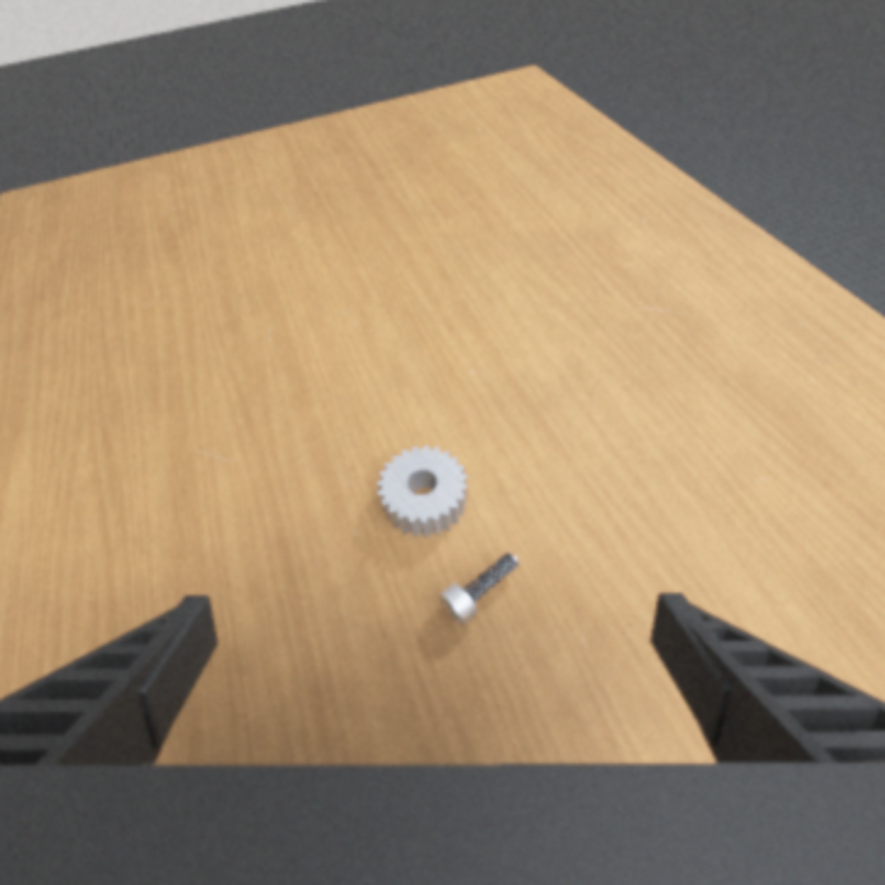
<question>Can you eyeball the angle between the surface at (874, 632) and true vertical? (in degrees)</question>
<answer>about 90°</answer>
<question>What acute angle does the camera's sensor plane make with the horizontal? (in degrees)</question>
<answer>about 37°</answer>
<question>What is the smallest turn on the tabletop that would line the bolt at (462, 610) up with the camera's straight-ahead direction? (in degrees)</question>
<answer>about 55°</answer>
